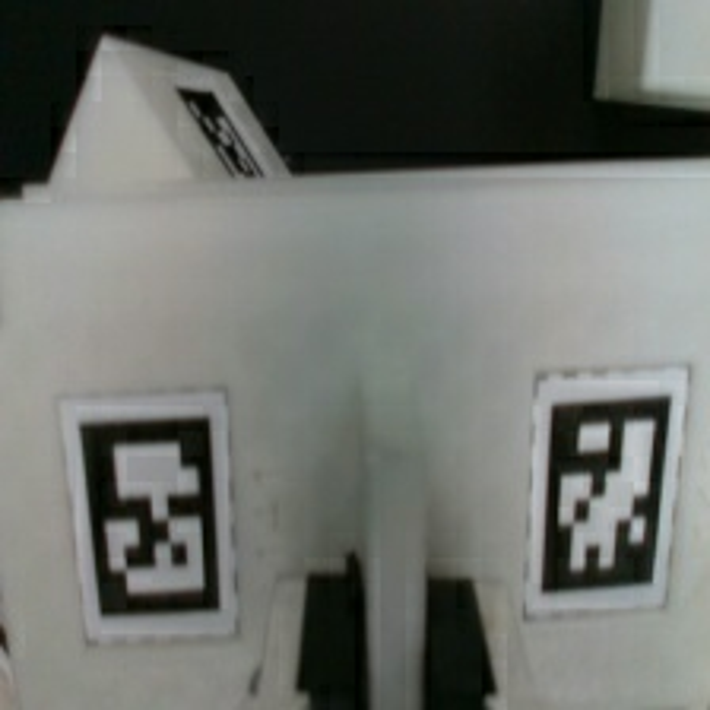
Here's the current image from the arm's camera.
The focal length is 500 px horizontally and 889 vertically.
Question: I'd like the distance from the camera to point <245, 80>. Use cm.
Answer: 14.5 centimeters

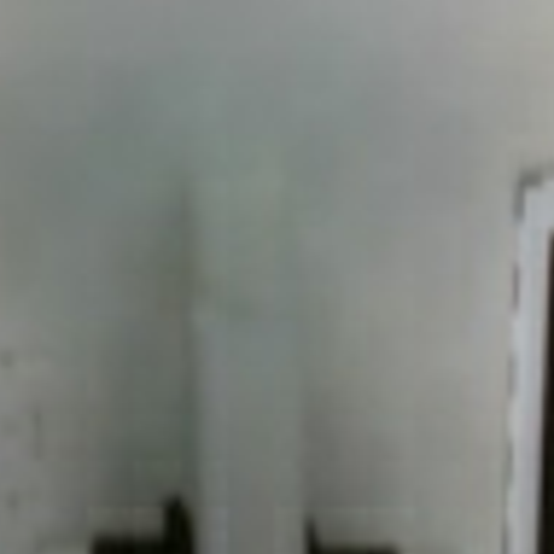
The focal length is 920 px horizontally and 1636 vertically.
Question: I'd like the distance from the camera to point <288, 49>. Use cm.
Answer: 7.7 centimeters

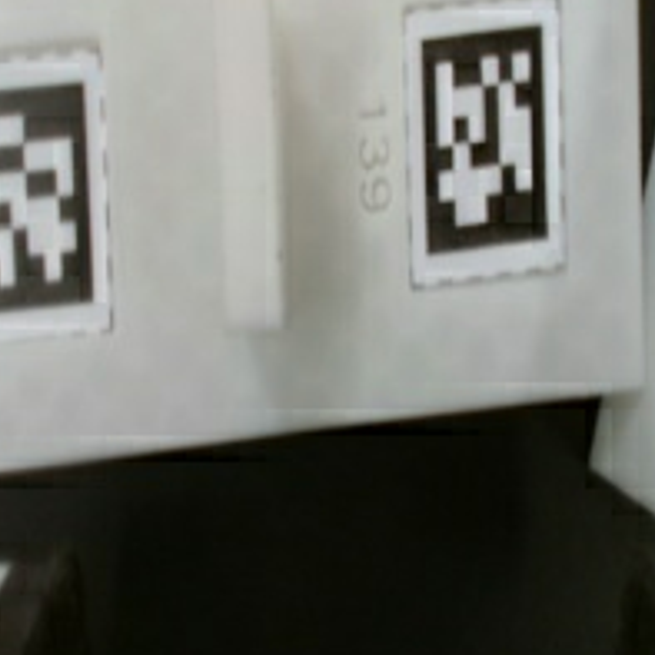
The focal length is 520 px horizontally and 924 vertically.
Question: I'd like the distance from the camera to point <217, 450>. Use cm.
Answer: 9.9 centimeters

